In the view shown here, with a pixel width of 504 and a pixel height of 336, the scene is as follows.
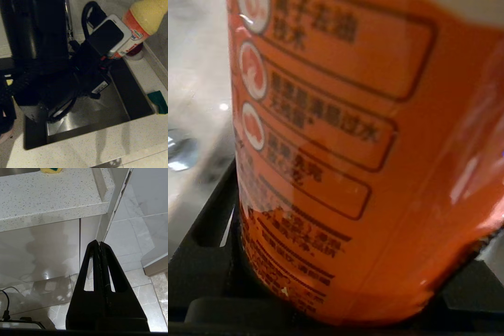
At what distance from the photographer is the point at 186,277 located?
0.073 m

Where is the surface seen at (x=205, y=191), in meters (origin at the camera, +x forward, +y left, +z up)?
(0.440, 0.199, -0.036)

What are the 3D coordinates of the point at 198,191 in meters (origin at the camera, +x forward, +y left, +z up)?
(0.429, 0.205, -0.035)

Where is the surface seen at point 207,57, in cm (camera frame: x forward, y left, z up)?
(46.4, 20.6, 17.8)

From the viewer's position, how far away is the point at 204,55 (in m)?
0.460

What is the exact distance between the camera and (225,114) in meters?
0.439

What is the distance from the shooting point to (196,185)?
42.0 cm

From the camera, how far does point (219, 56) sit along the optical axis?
476mm

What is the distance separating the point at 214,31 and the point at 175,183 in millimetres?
249

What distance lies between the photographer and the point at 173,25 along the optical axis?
16.03 inches

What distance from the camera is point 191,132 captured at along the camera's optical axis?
0.439 m

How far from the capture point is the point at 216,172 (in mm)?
444

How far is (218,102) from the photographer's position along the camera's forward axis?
1.472 feet
